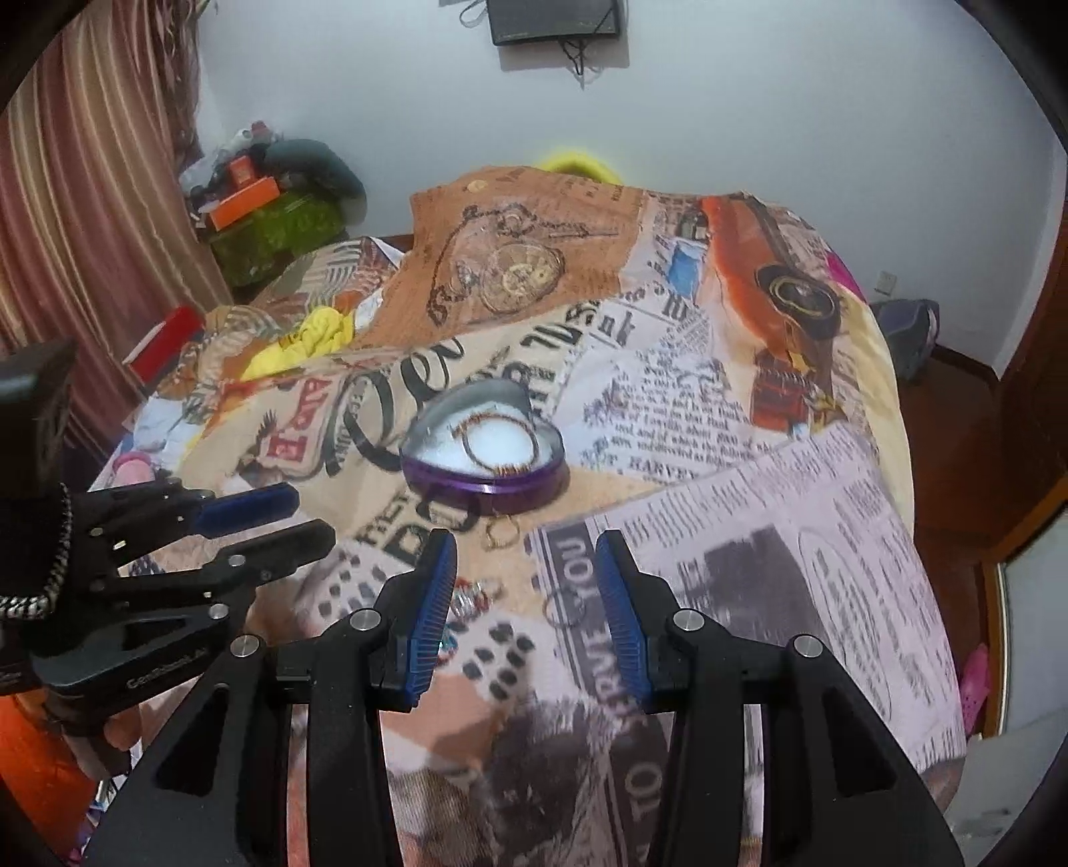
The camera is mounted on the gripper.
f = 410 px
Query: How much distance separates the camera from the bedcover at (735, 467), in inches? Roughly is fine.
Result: Roughly 10 in.
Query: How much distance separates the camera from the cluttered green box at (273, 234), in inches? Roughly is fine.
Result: Roughly 47 in.
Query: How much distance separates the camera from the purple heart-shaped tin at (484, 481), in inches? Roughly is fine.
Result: Roughly 9 in.
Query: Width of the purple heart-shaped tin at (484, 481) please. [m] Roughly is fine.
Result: Roughly 0.10 m.
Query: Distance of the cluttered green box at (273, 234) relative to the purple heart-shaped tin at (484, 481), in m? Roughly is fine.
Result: Roughly 1.54 m.
